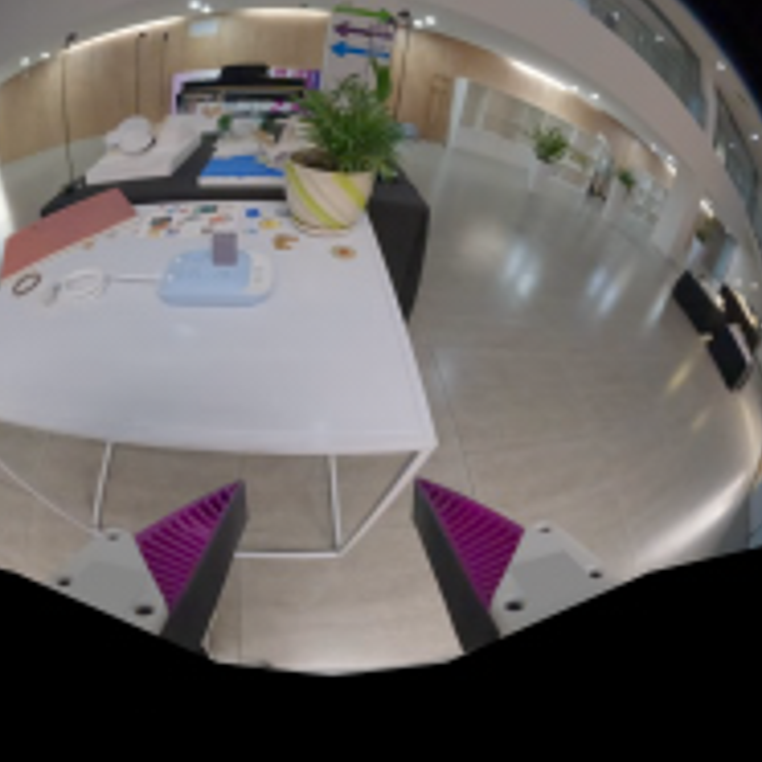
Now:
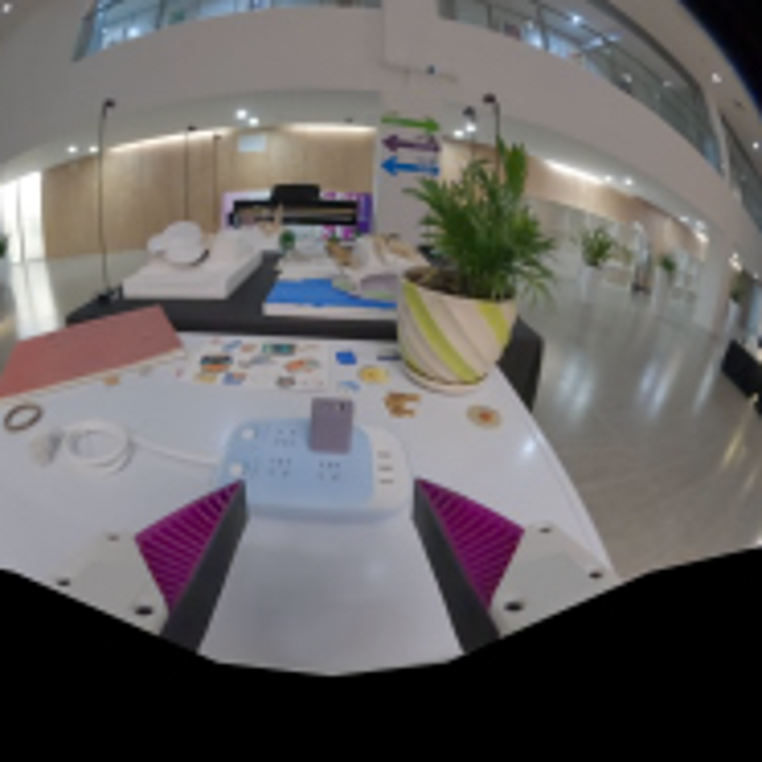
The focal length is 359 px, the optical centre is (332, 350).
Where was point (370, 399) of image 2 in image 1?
[263, 239]
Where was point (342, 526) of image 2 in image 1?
[229, 307]
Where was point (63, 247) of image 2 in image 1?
[15, 151]
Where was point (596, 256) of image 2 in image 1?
[548, 152]
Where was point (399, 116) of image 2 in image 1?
[353, 6]
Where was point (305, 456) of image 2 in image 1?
[210, 268]
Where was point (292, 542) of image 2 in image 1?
[200, 315]
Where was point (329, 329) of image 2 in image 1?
[247, 194]
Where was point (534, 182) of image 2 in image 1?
[494, 75]
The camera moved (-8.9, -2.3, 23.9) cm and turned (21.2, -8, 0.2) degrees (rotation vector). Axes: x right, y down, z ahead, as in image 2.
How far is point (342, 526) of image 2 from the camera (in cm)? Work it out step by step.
Match in image 1: (229, 307)
Lens distortion: too large to triangulate
Estimated depth ≈ 28.9 cm
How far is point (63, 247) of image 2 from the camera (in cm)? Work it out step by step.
Match in image 1: (15, 151)
Lens distortion: too large to triangulate
Estimated depth ≈ 508.5 cm
